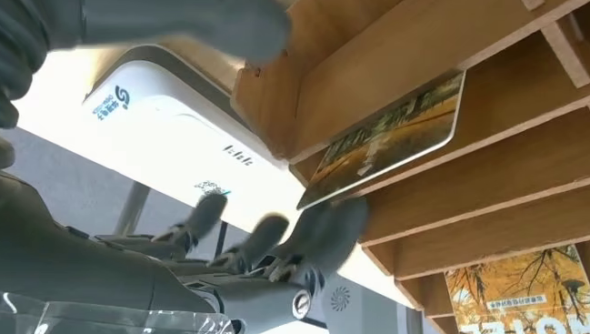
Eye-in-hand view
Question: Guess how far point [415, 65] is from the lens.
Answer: 0.131m

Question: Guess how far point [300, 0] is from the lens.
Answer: 0.170m

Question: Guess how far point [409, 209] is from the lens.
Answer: 0.162m

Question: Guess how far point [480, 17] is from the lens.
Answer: 0.119m

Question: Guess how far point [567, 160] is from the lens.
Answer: 0.128m

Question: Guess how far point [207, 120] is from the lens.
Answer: 0.229m

